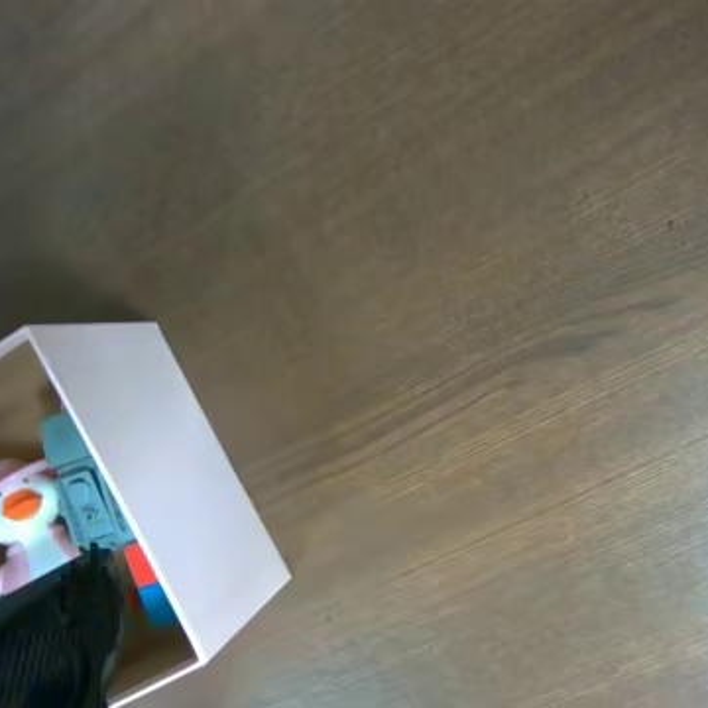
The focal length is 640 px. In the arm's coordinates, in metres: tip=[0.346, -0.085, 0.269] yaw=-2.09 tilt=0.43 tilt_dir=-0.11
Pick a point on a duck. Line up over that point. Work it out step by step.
Duck: at (2, 512)
Going straight down, the gripper lands at: (520, 393)
Offset right in the picture ≈ -0.306 m
Offset up in the picture ≈ -0.075 m
Picture right, in the arm's axes = (cos(yaw), sin(yaw)) = (cos(-2.09), sin(-2.09)) = (-0.496, -0.868)
Picture up, in the arm's axes = (-sin(yaw), cos(yaw)) = (0.868, -0.496)
Move = offset right * picture right + offset up * picture up = -0.306 * (-0.496, -0.868) + (-0.075) * (0.868, -0.496) = (0.087, 0.303) m
Target = tip + move = (0.346, -0.085) + (0.087, 0.303) = (0.433, 0.218) m
Length of the move = sqrt(0.087^2 + 0.303^2) = 0.315 m
Lined up before moving (within 0.02 m)? 0.315 >= 0.02, so no
